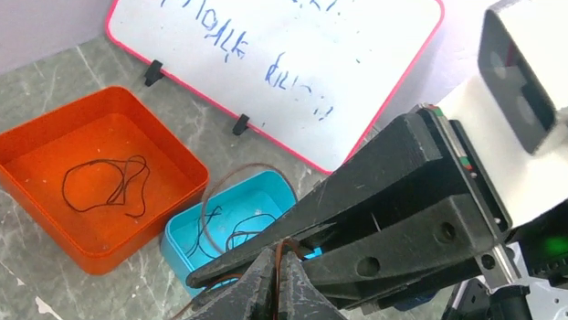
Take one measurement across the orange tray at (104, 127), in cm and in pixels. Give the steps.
Physical size ≈ 19.6 cm
Edges: (39, 223), (153, 114)
Apparent size = √((153 − 39)² + (223 − 114)²) = 158 px
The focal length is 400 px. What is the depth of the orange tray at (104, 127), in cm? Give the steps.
Depth = focal length × physical size / apparent size = 400 × 19.6 / 158 = 49.6 cm
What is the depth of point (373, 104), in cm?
59.8
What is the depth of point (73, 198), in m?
0.485
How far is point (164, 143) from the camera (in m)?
0.545
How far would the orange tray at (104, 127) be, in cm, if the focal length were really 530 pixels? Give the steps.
Depth = focal length × physical size / apparent size = 530 × 19.6 / 158 = 65.7 cm
